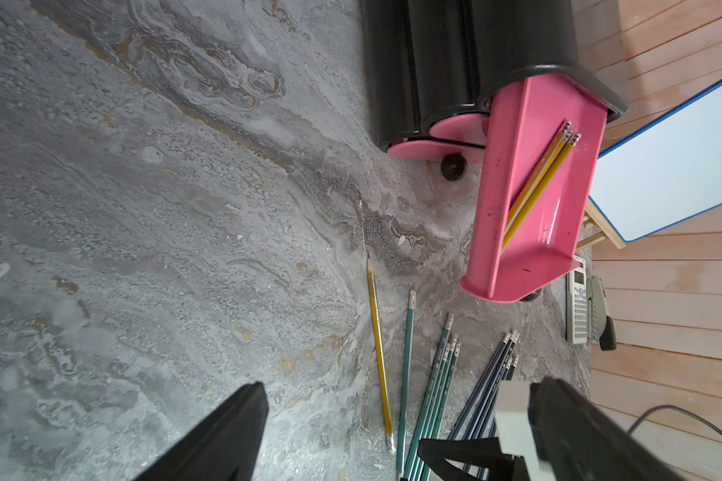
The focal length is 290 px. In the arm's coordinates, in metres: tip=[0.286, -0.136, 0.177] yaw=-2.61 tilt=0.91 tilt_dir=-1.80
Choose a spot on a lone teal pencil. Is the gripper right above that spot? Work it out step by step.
Lone teal pencil: pixel (407, 367)
Going straight down, the gripper lands at: (256, 326)
Offset right in the image ≈ 0.147 m
Offset up in the image ≈ -0.055 m
Image right, in the arm's axes = (cos(yaw), sin(yaw)) = (cos(-2.61), sin(-2.61)) = (-0.862, -0.507)
Image up, in the arm's axes = (-sin(yaw), cos(yaw)) = (0.507, -0.862)
Move = offset right · image right + offset up · image up = 0.147 · (-0.862, -0.507) + (-0.055) · (0.507, -0.862) = (-0.155, -0.027) m
Goal = tip + move = (0.286, -0.136) + (-0.155, -0.027) = (0.131, -0.163) m
Length of the move = √((-0.155)² + (-0.027)²) = 0.157 m
Lined up (within 0.02 m)? 0.157 ≥ 0.02, so no
